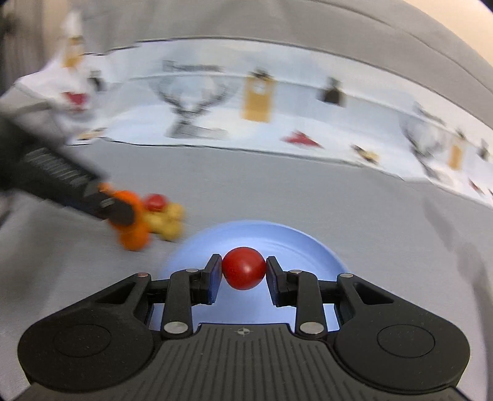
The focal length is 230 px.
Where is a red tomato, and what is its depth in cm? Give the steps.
Location: (243, 266)
Edge pixels: (234, 248), (253, 287)
Size in the image = √((253 − 234)² + (287 − 248)²) = 43 px
Physical size ≈ 2.7 cm
Depth = focal length × physical size / size in the image = 230 × 2.7 / 43 = 14.4 cm
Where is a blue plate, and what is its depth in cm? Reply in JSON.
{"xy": [295, 250], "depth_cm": 26.0}
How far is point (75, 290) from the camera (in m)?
0.200
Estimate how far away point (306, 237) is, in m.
0.257
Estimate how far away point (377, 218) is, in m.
0.322
